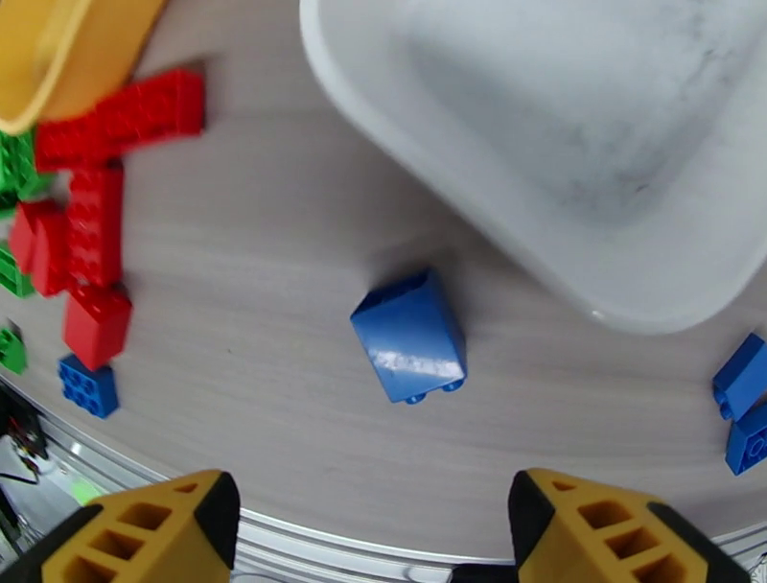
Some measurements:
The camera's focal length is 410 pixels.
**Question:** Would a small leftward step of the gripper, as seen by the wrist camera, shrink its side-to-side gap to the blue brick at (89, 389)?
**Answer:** yes

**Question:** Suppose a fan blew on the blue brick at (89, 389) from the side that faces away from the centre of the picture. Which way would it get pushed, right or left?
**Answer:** right

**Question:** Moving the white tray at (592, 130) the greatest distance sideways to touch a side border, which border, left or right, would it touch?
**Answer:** left

